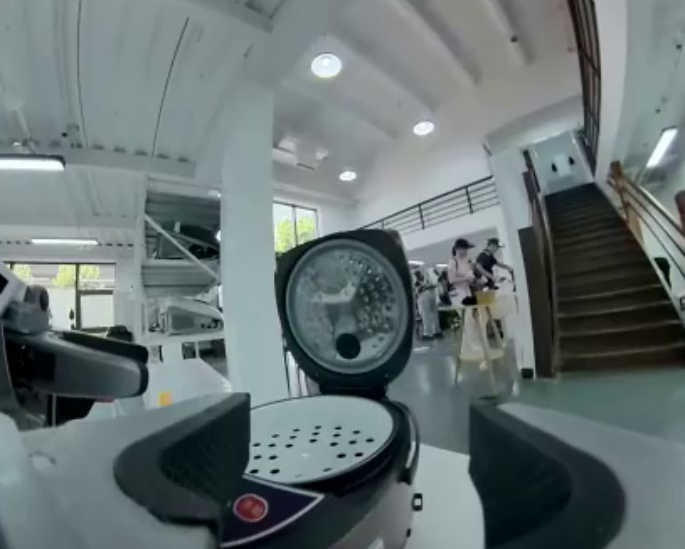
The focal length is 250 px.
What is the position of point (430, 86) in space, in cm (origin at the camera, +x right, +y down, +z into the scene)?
(194.2, -428.2, 477.0)

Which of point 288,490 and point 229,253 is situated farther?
point 229,253

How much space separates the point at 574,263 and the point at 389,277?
11.420ft

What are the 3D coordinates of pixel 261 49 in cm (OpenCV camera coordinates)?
(-53.3, -142.3, 126.3)

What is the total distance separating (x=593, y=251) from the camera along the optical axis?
2381 millimetres

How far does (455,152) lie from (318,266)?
660.9cm

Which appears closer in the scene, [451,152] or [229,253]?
[229,253]

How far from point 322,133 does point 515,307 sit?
580.2 cm

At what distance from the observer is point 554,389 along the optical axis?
4.659 ft

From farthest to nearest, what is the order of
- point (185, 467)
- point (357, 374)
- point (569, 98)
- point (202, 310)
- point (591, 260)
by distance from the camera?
1. point (569, 98)
2. point (591, 260)
3. point (202, 310)
4. point (357, 374)
5. point (185, 467)

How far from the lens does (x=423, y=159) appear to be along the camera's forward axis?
618.0cm

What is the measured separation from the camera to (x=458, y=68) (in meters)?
4.250

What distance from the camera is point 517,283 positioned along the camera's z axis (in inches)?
73.51

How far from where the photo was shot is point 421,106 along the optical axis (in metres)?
5.360

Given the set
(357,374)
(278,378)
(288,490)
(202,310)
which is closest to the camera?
(288,490)

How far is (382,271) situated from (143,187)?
1.464 metres

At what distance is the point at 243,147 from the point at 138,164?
6.038 ft

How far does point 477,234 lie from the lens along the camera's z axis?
17.798 ft

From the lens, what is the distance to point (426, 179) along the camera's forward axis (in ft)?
20.415

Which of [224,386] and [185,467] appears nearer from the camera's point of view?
[185,467]

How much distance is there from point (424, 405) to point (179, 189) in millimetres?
2341

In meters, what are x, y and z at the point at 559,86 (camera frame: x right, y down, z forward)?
(4.579, -4.036, 3.549)

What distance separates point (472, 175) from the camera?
17.755ft
